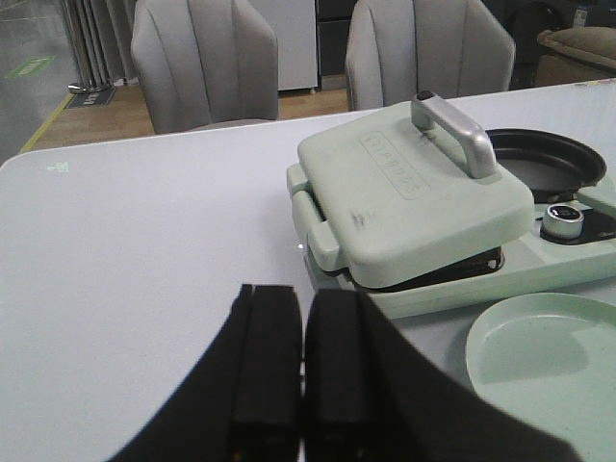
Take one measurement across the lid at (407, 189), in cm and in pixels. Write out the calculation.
Actual size ≈ 19.6 cm
Edge pixels: (298, 232), (493, 156)
Apparent size = √((493 - 298)² + (232 - 156)²) = 209 px
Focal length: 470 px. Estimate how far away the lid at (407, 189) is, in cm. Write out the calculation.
Depth = focal length · actual size / apparent size = 470 · 19.6 / 209 = 44.1 cm
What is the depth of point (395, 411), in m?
0.070
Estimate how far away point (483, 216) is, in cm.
38.2
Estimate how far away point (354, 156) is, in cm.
50.4
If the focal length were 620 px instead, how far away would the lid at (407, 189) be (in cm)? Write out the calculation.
Depth = focal length · actual size / apparent size = 620 · 19.6 / 209 = 58.1 cm
